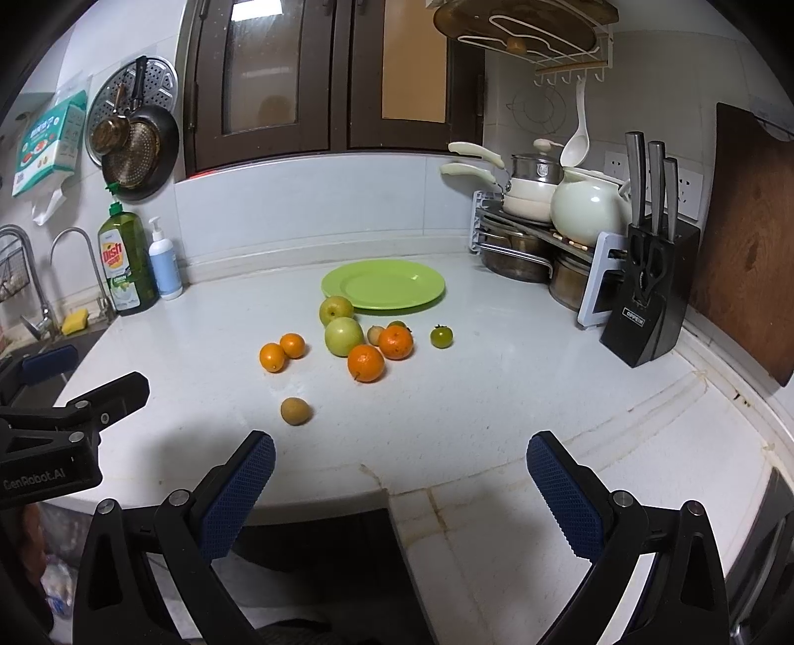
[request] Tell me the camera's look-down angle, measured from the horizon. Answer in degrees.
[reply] About 30°
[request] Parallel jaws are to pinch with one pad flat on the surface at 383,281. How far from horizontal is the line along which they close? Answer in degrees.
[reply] About 88°
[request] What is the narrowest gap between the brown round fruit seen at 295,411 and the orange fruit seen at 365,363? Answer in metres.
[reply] About 0.064 m
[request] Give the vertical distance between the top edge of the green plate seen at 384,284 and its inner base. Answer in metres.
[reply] About 0.015 m
